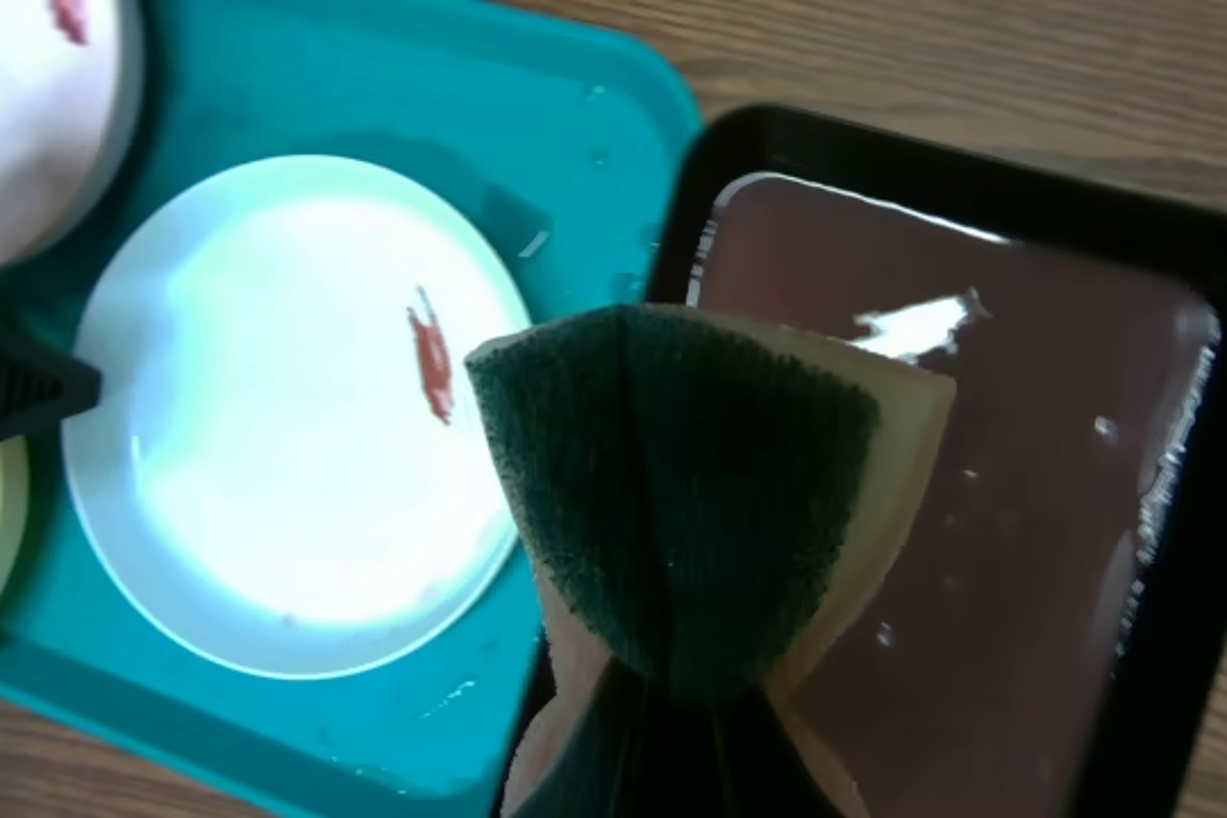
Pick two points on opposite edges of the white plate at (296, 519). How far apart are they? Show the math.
Actual size ≈ 19.3 cm
Opposite edges: (277, 675), (310, 158)
Apparent size = √((310 − 277)² + (675 − 158)²) = 518 px
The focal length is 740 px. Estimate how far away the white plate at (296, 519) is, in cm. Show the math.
Depth = focal length × actual size / apparent size = 740 × 19.3 / 518 = 27.6 cm
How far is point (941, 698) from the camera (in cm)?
24.6
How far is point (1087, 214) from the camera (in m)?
0.223
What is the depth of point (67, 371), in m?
0.267
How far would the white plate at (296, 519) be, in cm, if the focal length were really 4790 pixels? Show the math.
Depth = focal length × actual size / apparent size = 4790 × 19.3 / 518 = 178.5 cm
